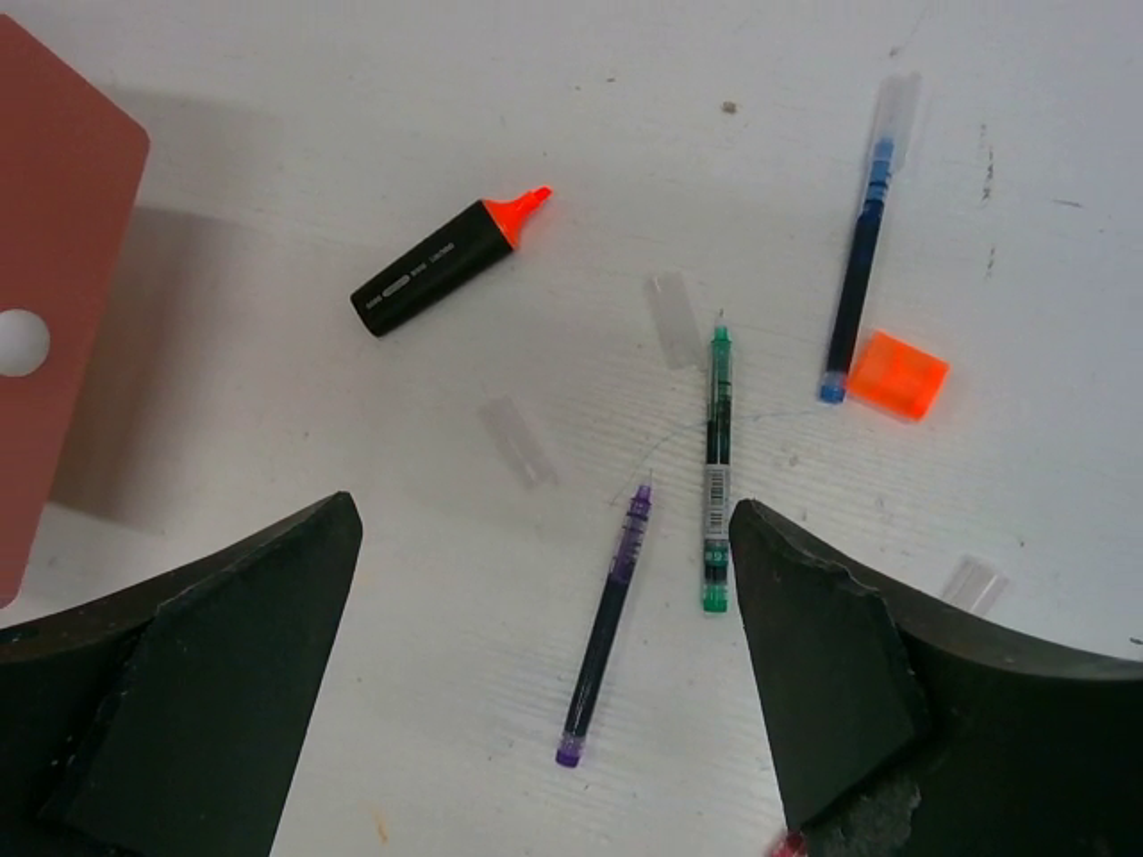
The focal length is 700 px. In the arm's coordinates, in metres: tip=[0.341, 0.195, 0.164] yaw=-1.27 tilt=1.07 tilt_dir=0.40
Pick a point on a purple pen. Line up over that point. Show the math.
Purple pen: pixel (620, 572)
Where the gripper would land: (612, 539)
Offset right in the image ≈ 0.004 m
Offset up in the image ≈ -0.014 m
Image right, in the arm's axes = (cos(yaw), sin(yaw)) = (cos(-1.27), sin(-1.27)) = (0.296, -0.955)
Image up, in the arm's axes = (-sin(yaw), cos(yaw)) = (0.955, 0.296)
Move = offset right × image right + offset up × image up = 0.004 × (0.296, -0.955) + (-0.014) × (0.955, 0.296) = (-0.012, -0.008) m
New position = tip + move = (0.341, 0.195) + (-0.012, -0.008) = (0.329, 0.187) m
Length of the move = √((-0.012)² + (-0.008)²) = 0.014 m
Lined up before moving (within 0.02 m)? 0.014 < 0.02, so yes
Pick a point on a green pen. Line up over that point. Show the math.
Green pen: pixel (717, 465)
Where the gripper would land: (612, 539)
Offset right in the image ≈ 0.042 m
Offset up in the image ≈ 0.029 m
Image right, in the arm's axes = (cos(yaw), sin(yaw)) = (cos(-1.27), sin(-1.27)) = (0.296, -0.955)
Image up, in the arm's axes = (-sin(yaw), cos(yaw)) = (0.955, 0.296)
Move = offset right × image right + offset up × image up = 0.042 × (0.296, -0.955) + 0.029 × (0.955, 0.296) = (0.040, -0.032) m
New position = tip + move = (0.341, 0.195) + (0.040, -0.032) = (0.381, 0.163) m
Length of the move = √(0.040² + (-0.032)²) = 0.051 m
Lined up before moving (within 0.02 m)? 0.051 ≥ 0.02, so no
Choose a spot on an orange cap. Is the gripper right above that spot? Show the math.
Orange cap: pixel (895, 375)
Where the gripper would land: (612, 539)
Offset right in the image ≈ 0.113 m
Offset up in the image ≈ 0.063 m
Image right, in the arm's axes = (cos(yaw), sin(yaw)) = (cos(-1.27), sin(-1.27)) = (0.296, -0.955)
Image up, in the arm's axes = (-sin(yaw), cos(yaw)) = (0.955, 0.296)
Move = offset right × image right + offset up × image up = 0.113 × (0.296, -0.955) + 0.063 × (0.955, 0.296) = (0.094, -0.089) m
New position = tip + move = (0.341, 0.195) + (0.094, -0.089) = (0.435, 0.106) m
Length of the move = √(0.094² + (-0.089)²) = 0.129 m
Lined up (within 0.02 m)? 0.129 ≥ 0.02, so no
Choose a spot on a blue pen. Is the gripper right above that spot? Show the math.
Blue pen: pixel (899, 90)
Where the gripper would land: (612, 539)
Offset right in the image ≈ 0.124 m
Offset up in the image ≈ 0.191 m
Image right, in the arm's axes = (cos(yaw), sin(yaw)) = (cos(-1.27), sin(-1.27)) = (0.296, -0.955)
Image up, in the arm's axes = (-sin(yaw), cos(yaw)) = (0.955, 0.296)
Move = offset right × image right + offset up × image up = 0.124 × (0.296, -0.955) + 0.191 × (0.955, 0.296) = (0.219, -0.062) m
New position = tip + move = (0.341, 0.195) + (0.219, -0.062) = (0.560, 0.133) m
Length of the move = √(0.219² + (-0.062)²) = 0.228 m
Lined up (within 0.02 m)? 0.228 ≥ 0.02, so no
